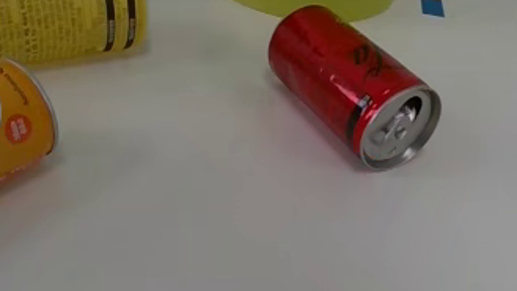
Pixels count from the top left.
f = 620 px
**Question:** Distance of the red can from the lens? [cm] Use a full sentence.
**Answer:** The red can lies at roughly 32.4 centimetres from the camera.

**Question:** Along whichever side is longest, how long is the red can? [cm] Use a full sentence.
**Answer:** Measured end to end, the red can is approximately 11.0 centimetres.

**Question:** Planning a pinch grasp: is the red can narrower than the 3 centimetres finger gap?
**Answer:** Nope.

